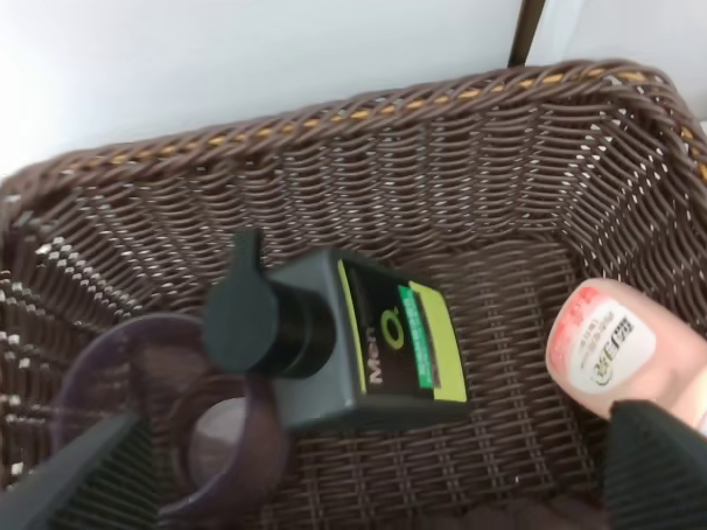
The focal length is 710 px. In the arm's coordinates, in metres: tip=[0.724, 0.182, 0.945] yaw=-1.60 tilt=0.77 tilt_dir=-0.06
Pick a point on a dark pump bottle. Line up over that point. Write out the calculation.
Dark pump bottle: at (334, 339)
Going straight down, the gripper lands at: (357, 489)
Gap right in the picture ≈ -0.009 m
Gap up in the picture ≈ 0.045 m
Picture right, in the arm's axes = (cos(yaw), sin(yaw)) = (cos(-1.60), sin(-1.60)) = (-0.029, -1.000)
Picture up, in the arm's axes = (-sin(yaw), cos(yaw)) = (1.000, -0.029)
Move = gap right · picture right + gap up · picture up = -0.009 · (-0.029, -1.000) + 0.045 · (1.000, -0.029) = (0.045, 0.008) m
New position = tip + move = (0.724, 0.182) + (0.045, 0.008) = (0.769, 0.190) m
Length of the move = √(0.045² + 0.008²) = 0.046 m
Lined up to begin with (within 0.02 m)? 0.046 ≥ 0.02, so no
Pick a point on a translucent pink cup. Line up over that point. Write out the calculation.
Translucent pink cup: at (159, 418)
Going straight down, the gripper lands at: (357, 489)
Gap right in the picture ≈ -0.093 m
Gap up in the picture ≈ 0.033 m
Picture right, in the arm's axes = (cos(yaw), sin(yaw)) = (cos(-1.60), sin(-1.60)) = (-0.029, -1.000)
Picture up, in the arm's axes = (-sin(yaw), cos(yaw)) = (1.000, -0.029)
Move = gap right · picture right + gap up · picture up = -0.093 · (-0.029, -1.000) + 0.033 · (1.000, -0.029) = (0.036, 0.092) m
New position = tip + move = (0.724, 0.182) + (0.036, 0.092) = (0.760, 0.274) m
Length of the move = √(0.036² + 0.092²) = 0.099 m
Lined up to begin with (within 0.02 m)? 0.099 ≥ 0.02, so no
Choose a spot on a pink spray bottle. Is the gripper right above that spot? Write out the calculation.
Pink spray bottle: at (618, 348)
Going straight down, the gripper lands at: (357, 489)
Gap right in the picture ≈ 0.101 m
Gap up in the picture ≈ 0.048 m
Picture right, in the arm's axes = (cos(yaw), sin(yaw)) = (cos(-1.60), sin(-1.60)) = (-0.029, -1.000)
Picture up, in the arm's axes = (-sin(yaw), cos(yaw)) = (1.000, -0.029)
Move = gap right · picture right + gap up · picture up = 0.101 · (-0.029, -1.000) + 0.048 · (1.000, -0.029) = (0.045, -0.102) m
New position = tip + move = (0.724, 0.182) + (0.045, -0.102) = (0.769, 0.080) m
Length of the move = √(0.045² + (-0.102)²) = 0.111 m
Lined up (within 0.02 m)? 0.111 ≥ 0.02, so no
